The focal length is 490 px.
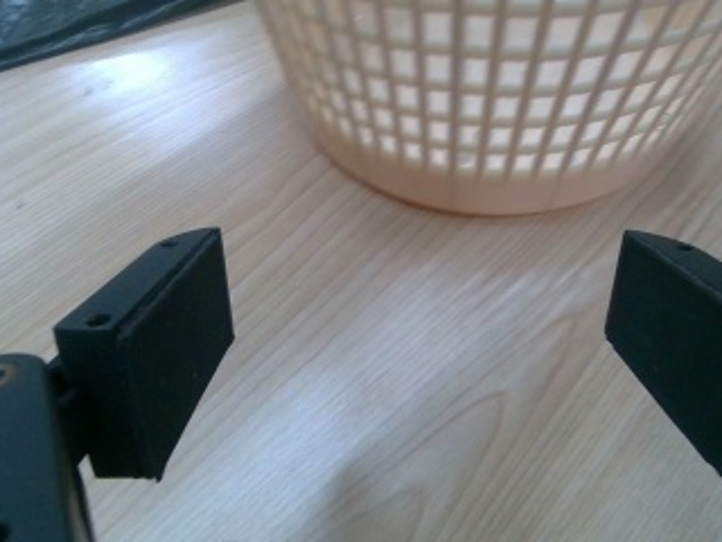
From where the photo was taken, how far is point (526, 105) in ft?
0.448

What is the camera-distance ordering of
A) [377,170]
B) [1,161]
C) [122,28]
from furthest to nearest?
1. [122,28]
2. [1,161]
3. [377,170]

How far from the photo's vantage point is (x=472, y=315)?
0.571 feet

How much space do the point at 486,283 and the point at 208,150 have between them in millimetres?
145

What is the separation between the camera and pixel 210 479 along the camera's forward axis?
0.508 feet

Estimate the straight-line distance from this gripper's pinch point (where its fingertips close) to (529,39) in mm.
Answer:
61

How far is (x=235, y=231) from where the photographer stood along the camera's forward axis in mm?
208

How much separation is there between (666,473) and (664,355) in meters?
0.080

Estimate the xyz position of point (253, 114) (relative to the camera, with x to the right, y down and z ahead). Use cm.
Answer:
(-5.3, -7.8, 24.7)

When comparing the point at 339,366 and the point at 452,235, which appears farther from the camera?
the point at 452,235

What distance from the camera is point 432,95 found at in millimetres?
141

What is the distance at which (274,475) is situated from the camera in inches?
6.03

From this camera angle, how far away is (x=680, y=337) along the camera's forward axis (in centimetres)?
8.0

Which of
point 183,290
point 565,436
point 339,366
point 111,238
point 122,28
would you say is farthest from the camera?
point 122,28

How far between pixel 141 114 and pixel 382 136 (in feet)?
0.501

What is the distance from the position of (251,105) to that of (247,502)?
0.186 metres

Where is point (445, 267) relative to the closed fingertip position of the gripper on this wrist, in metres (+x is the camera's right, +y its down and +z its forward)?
(0.021, 0.003, 0.079)

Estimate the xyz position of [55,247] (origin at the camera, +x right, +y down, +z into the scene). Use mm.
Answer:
(-129, -10, 214)

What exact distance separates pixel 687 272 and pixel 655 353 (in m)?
0.017

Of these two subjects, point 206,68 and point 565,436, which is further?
point 206,68

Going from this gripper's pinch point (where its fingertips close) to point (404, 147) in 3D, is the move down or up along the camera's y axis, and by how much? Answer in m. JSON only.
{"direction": "up", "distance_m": 0.038}

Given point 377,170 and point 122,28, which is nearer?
point 377,170

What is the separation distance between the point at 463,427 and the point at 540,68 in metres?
0.108

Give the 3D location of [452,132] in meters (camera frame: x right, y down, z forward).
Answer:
(0.029, -0.044, 0.152)

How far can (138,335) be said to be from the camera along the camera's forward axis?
0.074m

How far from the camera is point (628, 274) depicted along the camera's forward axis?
0.310ft

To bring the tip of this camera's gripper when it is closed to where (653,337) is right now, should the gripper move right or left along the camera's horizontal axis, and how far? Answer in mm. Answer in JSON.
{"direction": "right", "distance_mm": 42}
